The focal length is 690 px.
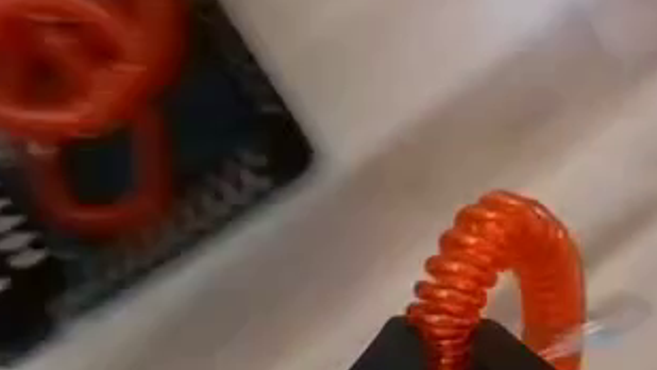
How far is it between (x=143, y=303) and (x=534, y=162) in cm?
15.1

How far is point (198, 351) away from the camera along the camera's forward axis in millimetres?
256

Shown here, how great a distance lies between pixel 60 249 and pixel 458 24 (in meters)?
0.151

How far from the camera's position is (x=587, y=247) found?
0.828 ft

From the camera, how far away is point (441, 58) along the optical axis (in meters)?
0.239

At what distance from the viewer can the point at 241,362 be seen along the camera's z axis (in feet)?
0.845

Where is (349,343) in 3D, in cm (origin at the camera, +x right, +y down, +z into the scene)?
(0.8, 6.0, 25.7)

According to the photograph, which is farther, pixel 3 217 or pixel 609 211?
pixel 609 211

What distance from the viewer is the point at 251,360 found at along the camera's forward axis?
258mm

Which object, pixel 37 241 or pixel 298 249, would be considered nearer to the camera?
pixel 37 241

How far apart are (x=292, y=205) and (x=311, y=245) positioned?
16 millimetres

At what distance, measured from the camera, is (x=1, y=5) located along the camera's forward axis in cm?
19.7

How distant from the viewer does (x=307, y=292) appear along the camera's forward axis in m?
0.253

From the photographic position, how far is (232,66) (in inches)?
8.67

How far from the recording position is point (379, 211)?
9.78 inches

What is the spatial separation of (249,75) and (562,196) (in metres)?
0.120

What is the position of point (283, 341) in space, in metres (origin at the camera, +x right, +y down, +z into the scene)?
(-0.016, 0.059, 0.257)

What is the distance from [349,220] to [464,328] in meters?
0.155

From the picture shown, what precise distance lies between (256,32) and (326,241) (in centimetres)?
7.6

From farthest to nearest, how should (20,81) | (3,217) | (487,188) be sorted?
(487,188)
(3,217)
(20,81)

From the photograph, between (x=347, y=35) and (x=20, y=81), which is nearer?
(x=20, y=81)

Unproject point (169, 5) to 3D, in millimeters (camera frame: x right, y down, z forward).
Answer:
(-45, -51, 206)

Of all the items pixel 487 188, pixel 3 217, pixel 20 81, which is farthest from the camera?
pixel 487 188
